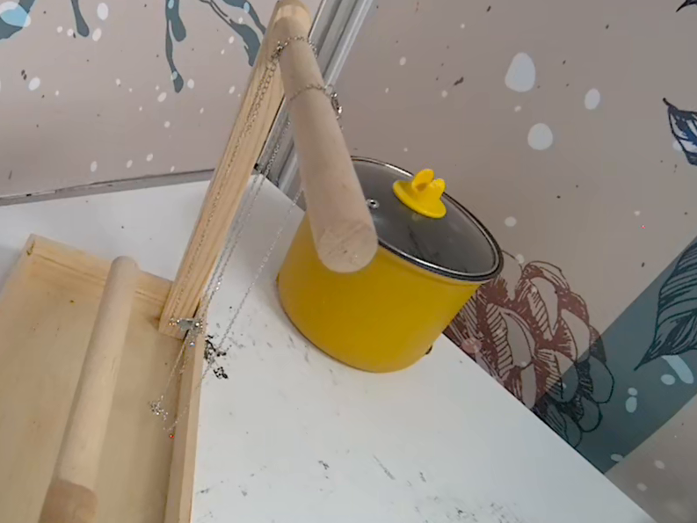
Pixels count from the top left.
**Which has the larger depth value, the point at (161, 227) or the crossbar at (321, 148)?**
the point at (161, 227)

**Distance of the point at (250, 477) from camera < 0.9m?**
yes

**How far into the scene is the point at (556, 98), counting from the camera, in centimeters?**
65.1cm

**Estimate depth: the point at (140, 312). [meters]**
0.465m

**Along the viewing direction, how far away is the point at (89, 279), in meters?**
0.439m

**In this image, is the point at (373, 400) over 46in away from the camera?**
no

